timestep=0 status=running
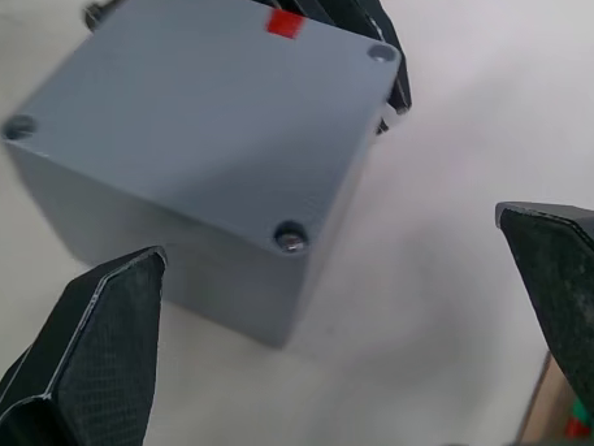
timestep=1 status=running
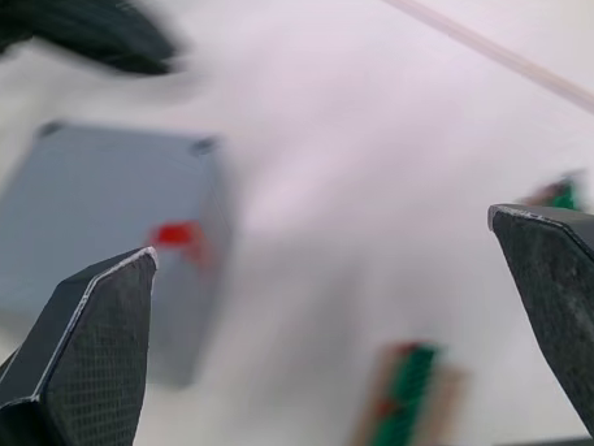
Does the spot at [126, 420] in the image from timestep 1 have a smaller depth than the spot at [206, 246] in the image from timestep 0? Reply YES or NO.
YES

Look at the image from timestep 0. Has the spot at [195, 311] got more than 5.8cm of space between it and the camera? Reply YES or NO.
YES

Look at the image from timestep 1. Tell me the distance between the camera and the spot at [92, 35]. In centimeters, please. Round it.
~22cm

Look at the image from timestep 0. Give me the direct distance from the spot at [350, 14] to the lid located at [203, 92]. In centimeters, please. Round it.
~7cm

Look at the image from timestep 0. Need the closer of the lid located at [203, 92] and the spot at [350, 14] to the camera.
The lid located at [203, 92]

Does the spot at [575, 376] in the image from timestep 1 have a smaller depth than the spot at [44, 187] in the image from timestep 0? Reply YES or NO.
YES

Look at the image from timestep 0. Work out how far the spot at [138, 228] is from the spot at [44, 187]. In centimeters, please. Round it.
~3cm

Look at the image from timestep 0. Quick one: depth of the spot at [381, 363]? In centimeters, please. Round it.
~15cm

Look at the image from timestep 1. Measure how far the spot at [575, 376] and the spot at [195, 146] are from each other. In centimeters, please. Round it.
~14cm

